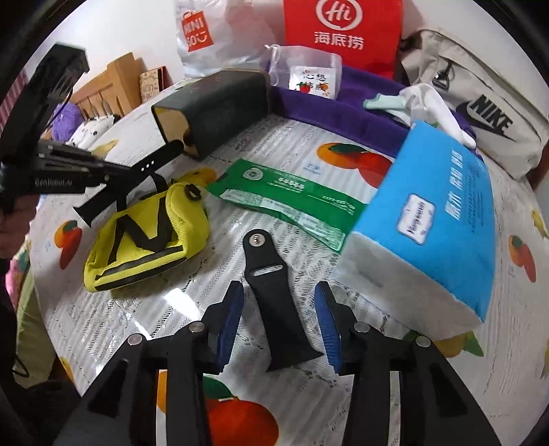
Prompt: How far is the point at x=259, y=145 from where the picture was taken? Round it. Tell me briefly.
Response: It's roughly 8 inches from the lens.

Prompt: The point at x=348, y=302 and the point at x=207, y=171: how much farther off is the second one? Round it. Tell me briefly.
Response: by 3 inches

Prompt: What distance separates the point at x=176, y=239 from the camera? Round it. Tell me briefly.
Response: It's 5 inches away.

